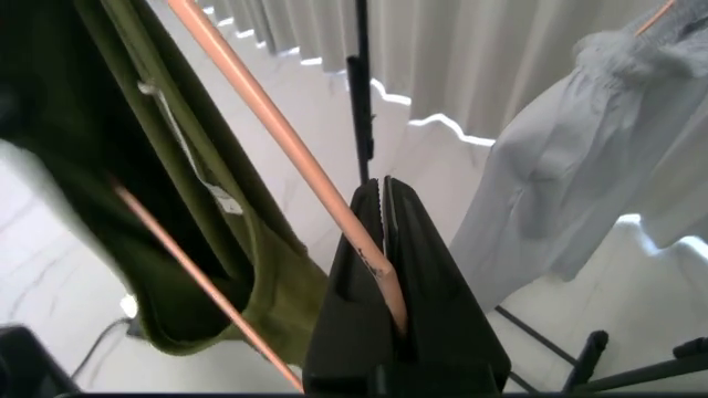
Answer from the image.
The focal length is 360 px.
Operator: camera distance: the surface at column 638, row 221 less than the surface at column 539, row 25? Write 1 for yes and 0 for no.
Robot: 0
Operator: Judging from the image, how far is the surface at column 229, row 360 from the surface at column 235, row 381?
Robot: The real-world distance between the surface at column 229, row 360 and the surface at column 235, row 381 is approximately 6.5 centimetres.
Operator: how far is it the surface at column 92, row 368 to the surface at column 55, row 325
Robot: The real-world distance between the surface at column 92, row 368 and the surface at column 55, row 325 is approximately 23.0 centimetres.
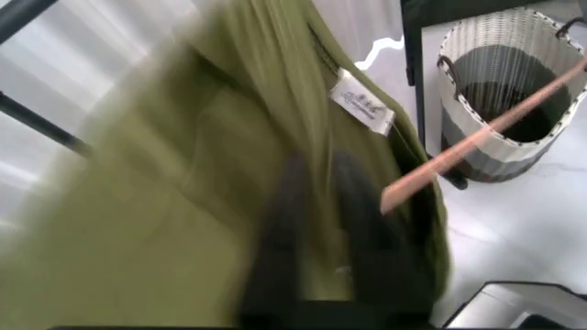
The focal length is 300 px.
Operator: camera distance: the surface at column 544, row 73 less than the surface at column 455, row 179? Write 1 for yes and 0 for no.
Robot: 1
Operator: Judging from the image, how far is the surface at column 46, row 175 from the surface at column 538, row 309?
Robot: The real-world distance between the surface at column 46, row 175 and the surface at column 538, row 309 is approximately 153.0 centimetres.
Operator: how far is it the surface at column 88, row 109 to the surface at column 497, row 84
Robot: The real-world distance between the surface at column 88, row 109 and the surface at column 497, row 84 is approximately 150.7 centimetres.
